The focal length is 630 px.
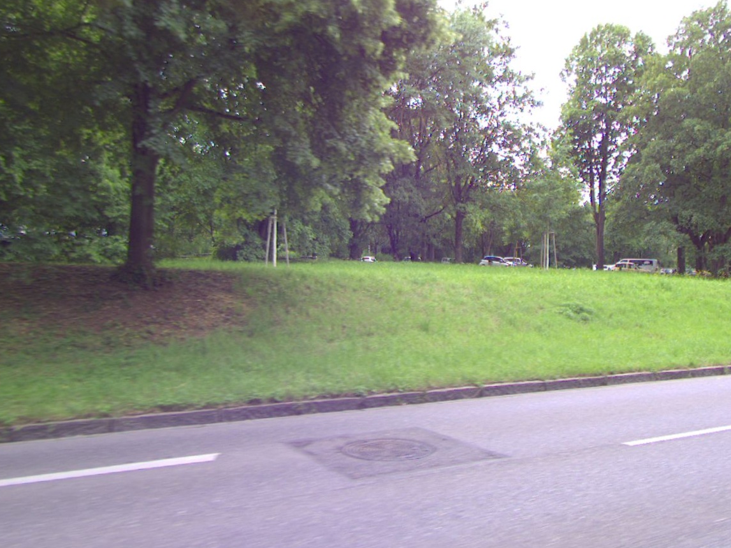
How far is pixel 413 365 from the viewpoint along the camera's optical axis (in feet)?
31.1

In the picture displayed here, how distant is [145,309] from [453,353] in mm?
5784

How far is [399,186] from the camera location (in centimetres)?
3925

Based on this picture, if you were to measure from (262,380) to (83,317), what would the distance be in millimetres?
4703

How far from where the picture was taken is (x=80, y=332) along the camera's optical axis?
1057cm

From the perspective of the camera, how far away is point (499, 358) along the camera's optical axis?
1053 cm

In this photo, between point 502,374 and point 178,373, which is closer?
point 178,373

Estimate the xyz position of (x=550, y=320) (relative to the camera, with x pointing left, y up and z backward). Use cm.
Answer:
(-446, -108, -1495)

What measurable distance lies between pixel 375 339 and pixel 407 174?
31.8m

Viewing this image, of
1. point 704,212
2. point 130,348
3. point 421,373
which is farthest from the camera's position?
point 704,212

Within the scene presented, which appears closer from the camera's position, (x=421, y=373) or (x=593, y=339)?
(x=421, y=373)

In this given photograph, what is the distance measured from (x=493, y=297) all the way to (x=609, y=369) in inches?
207

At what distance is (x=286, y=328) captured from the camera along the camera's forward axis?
39.2 feet

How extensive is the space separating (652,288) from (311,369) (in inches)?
565

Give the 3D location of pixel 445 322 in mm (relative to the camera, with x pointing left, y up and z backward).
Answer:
(-1754, -1022, -13593)

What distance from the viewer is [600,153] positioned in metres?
52.0

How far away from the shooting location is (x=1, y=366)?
349 inches

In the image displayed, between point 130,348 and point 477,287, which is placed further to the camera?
point 477,287

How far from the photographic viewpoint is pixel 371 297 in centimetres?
1443

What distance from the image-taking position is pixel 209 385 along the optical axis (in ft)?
26.1

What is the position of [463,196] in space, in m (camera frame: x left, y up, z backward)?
(-7.09, 5.41, -45.41)

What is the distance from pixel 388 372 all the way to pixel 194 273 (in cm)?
657

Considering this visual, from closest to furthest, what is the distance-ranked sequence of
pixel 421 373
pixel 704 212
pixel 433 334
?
1. pixel 421 373
2. pixel 433 334
3. pixel 704 212
